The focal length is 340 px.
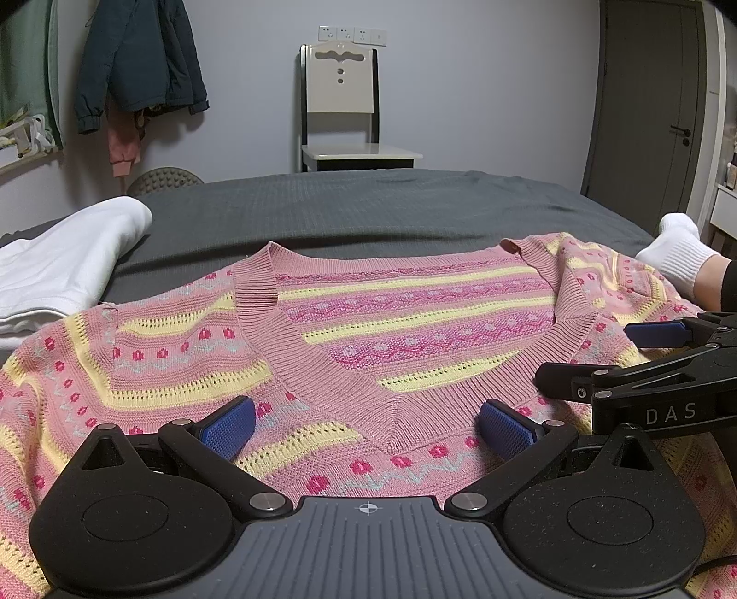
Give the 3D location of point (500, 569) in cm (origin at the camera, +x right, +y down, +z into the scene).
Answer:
(2.0, 3.9, 3.8)

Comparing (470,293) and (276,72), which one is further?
(276,72)

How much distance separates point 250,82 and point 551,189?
1.400 meters

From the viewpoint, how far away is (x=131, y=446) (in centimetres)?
6.7

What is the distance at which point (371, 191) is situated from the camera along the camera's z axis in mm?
407

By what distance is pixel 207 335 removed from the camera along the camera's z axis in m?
0.161

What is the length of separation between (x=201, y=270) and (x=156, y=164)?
154.3 centimetres

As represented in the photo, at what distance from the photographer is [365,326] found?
183 mm

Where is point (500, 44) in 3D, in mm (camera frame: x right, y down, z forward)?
(783, -1587, 1450)

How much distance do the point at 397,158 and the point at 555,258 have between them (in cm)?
111.5

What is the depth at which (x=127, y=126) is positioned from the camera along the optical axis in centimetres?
94.2

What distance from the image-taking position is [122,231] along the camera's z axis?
0.750ft

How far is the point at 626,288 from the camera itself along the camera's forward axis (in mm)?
231

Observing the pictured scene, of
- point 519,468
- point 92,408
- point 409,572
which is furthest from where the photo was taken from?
point 92,408

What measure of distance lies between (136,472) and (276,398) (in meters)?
0.084

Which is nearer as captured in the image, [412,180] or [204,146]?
[412,180]

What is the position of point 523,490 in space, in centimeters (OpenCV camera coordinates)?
(3.3, 3.8, 6.1)

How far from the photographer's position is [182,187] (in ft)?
1.473

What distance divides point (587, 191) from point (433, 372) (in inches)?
109.00

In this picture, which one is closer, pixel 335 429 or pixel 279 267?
pixel 335 429

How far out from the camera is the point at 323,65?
1272 millimetres

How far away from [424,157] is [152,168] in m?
1.406

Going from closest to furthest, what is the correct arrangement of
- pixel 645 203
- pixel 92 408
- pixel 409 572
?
1. pixel 409 572
2. pixel 92 408
3. pixel 645 203
